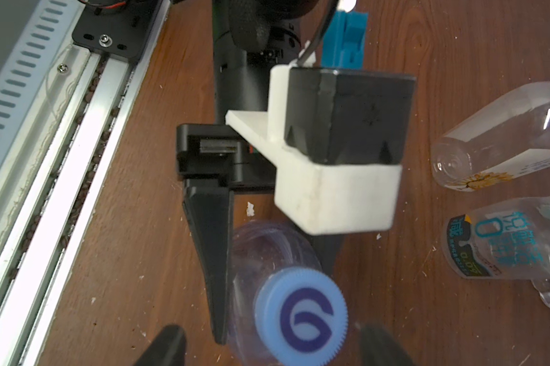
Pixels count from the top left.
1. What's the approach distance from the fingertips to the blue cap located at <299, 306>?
about 1.9cm
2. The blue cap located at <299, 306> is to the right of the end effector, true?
yes
